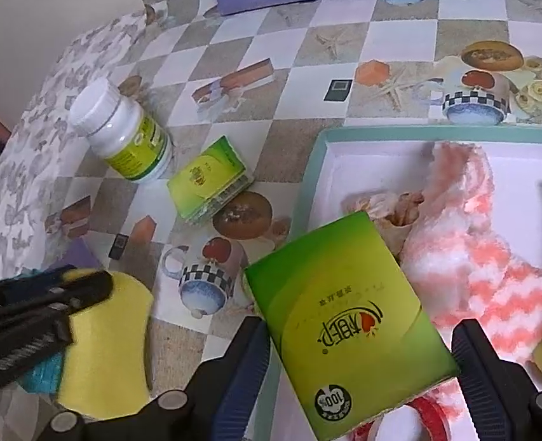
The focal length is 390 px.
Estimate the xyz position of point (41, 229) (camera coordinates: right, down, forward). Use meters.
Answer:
(-0.297, 0.011, 0.438)

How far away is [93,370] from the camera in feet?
0.76

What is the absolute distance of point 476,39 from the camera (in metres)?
0.28

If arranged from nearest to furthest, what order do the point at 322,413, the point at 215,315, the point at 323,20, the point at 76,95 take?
the point at 322,413 → the point at 215,315 → the point at 323,20 → the point at 76,95

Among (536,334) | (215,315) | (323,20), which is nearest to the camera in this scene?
(536,334)

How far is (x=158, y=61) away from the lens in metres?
0.48

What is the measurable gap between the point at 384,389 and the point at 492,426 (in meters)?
0.03

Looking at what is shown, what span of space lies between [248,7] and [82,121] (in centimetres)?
26.3

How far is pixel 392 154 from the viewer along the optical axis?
26.1cm

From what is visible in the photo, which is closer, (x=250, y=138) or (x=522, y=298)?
(x=522, y=298)

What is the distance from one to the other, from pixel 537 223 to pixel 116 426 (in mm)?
239

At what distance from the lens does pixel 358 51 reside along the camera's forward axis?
0.33 m

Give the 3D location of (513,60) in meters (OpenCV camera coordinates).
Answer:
(0.192, -0.135, 0.255)

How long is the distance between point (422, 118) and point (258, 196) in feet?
0.46

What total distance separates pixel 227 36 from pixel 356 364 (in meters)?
0.42

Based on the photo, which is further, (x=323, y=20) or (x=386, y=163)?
(x=323, y=20)

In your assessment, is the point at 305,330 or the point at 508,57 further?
the point at 508,57

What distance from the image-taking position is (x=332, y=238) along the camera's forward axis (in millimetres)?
125

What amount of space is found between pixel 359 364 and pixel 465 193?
96 millimetres

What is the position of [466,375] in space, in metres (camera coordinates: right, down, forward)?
(0.053, 0.045, 0.094)

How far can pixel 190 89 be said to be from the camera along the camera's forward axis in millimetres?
411

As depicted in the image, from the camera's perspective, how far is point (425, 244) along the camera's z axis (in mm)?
159

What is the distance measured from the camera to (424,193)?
214 mm
